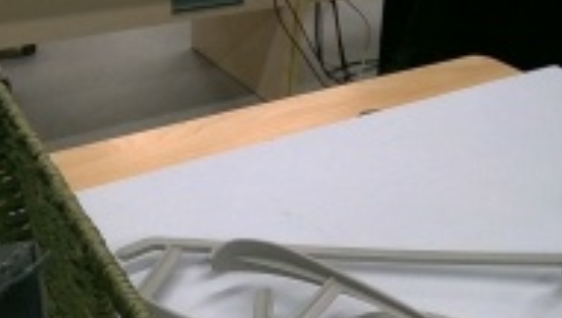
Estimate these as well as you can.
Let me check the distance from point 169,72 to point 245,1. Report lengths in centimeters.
Around 47.4 centimeters, point to point.
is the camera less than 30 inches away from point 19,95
No
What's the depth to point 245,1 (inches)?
It's 68.3 inches away.
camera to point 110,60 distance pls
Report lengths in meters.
The camera is 2.144 meters from point 110,60.
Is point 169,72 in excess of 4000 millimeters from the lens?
No
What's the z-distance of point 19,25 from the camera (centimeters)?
Depth: 141.7 centimeters.
